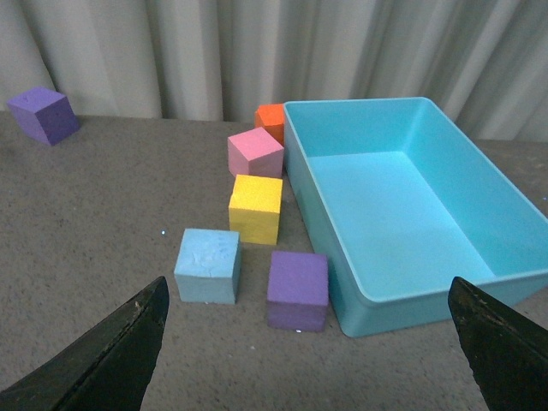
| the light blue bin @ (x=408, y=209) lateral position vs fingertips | right by 7.3 inches |
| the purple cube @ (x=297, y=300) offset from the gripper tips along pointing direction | 6.2 inches |
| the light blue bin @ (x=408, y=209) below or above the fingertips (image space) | above |
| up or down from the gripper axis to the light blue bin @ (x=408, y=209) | down |
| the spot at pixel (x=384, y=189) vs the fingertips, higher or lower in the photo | higher |
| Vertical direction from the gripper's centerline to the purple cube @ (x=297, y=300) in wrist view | down |
